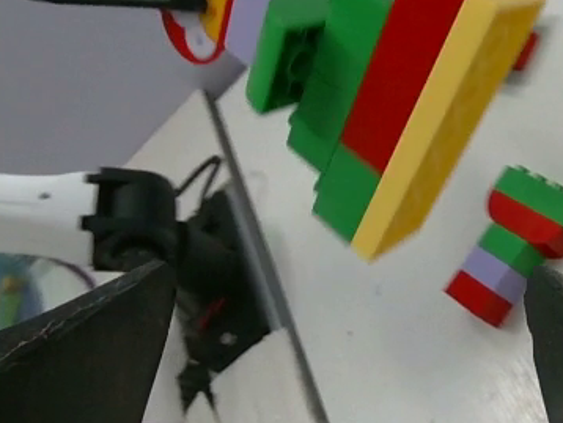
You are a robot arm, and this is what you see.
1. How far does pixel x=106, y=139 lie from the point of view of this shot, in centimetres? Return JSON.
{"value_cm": 84.5}
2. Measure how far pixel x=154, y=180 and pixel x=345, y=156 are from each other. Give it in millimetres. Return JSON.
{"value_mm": 384}
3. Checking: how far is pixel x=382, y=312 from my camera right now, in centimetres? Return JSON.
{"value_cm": 47.1}
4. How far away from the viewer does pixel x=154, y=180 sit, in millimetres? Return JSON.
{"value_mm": 556}
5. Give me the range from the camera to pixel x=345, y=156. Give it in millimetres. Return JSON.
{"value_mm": 194}
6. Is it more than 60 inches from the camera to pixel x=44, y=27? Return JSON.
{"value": false}
